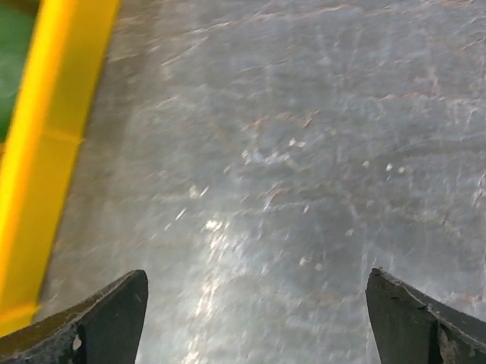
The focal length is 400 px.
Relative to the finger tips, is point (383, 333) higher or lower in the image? Point (383, 333) is lower in the image.
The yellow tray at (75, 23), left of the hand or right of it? Left, as far as I can tell.
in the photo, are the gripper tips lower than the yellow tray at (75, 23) Yes.
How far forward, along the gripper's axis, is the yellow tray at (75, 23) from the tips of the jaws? The yellow tray at (75, 23) is 6.4 in ahead.
